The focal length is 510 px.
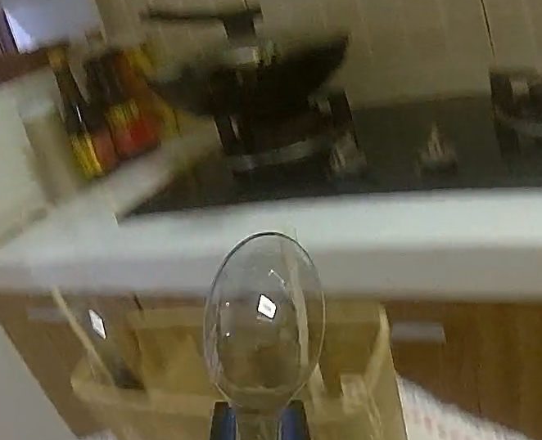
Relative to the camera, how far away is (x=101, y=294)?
61.8cm

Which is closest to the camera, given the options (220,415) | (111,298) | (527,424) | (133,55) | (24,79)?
(220,415)

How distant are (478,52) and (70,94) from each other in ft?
2.468

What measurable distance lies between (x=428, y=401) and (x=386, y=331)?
6.46 inches

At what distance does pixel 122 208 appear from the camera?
0.707 metres

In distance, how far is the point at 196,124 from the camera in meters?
1.121

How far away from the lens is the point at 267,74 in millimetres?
610

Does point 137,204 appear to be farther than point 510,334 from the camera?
Yes

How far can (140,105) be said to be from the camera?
1.018m

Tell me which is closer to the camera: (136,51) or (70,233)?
(70,233)

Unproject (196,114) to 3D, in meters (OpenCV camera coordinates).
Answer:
(-0.108, -0.157, 0.731)

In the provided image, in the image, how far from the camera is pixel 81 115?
2.987 feet

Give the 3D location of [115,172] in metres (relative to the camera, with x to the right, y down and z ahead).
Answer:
(-0.303, -0.098, 0.957)

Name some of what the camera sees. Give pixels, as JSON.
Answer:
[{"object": "clear plastic spoon", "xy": [264, 325]}, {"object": "beige utensil holder", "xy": [345, 390]}]

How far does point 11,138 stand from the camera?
2.856 feet

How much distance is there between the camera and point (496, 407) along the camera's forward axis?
1.434 ft

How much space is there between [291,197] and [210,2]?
645 mm

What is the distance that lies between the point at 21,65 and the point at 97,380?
0.916 metres
